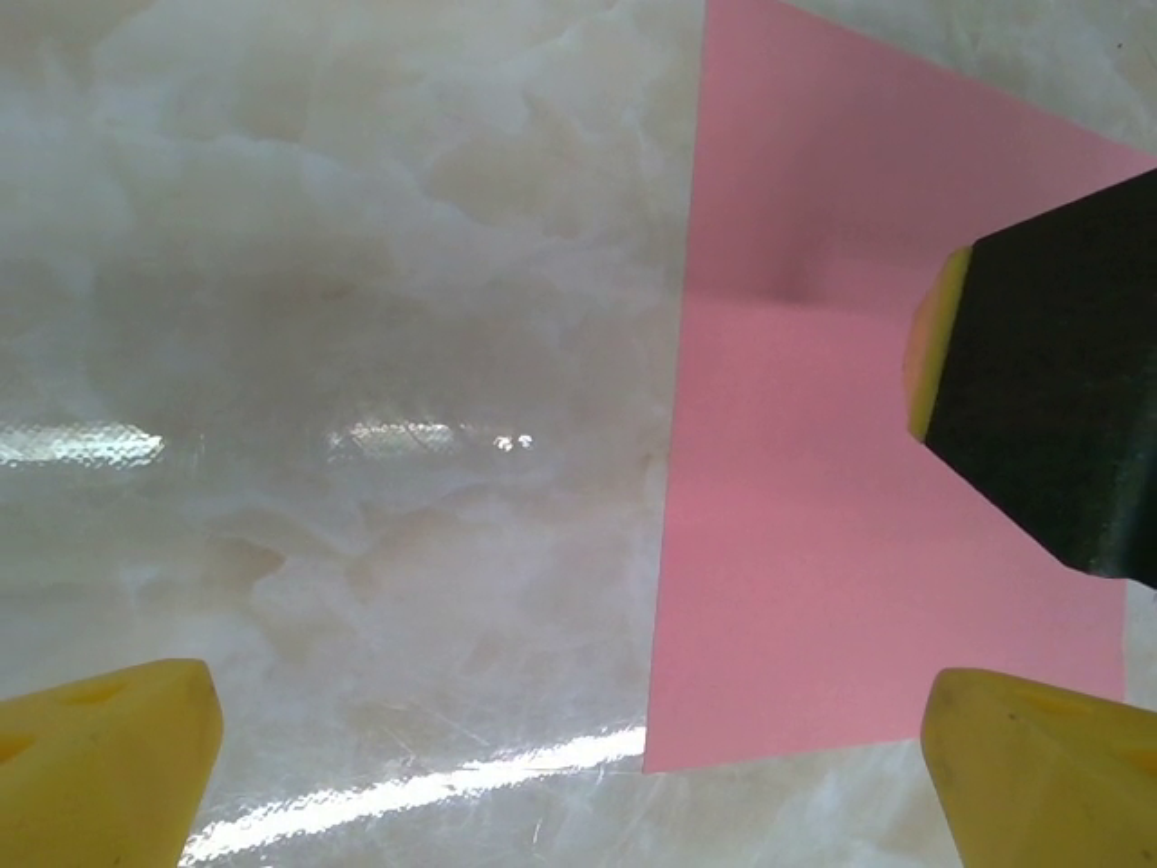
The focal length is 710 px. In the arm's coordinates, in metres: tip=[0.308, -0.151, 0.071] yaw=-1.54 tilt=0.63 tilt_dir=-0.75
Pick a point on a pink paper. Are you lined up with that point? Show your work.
Pink paper: at (837, 570)
Spot straight below the gripper: (441, 601)
Gap right in the image ≈ 0.107 m
Gap up in the image ≈ -0.002 m
Image right, in the arm's axes = (cos(yaw), sin(yaw)) = (cos(-1.54), sin(-1.54)) = (0.031, -1.000)
Image up, in the arm's axes = (-sin(yaw), cos(yaw)) = (1.000, 0.031)
Move = gap right × image right + gap up × image up = 0.107 × (0.031, -1.000) + (-0.002) × (1.000, 0.031) = (0.001, -0.107) m
New position = tip + move = (0.308, -0.151) + (0.001, -0.107) = (0.309, -0.258) m
Length of the move = √(0.001² + (-0.107)²) = 0.107 m
Lined up (within 0.02 m)? 0.107 ≥ 0.02, so no
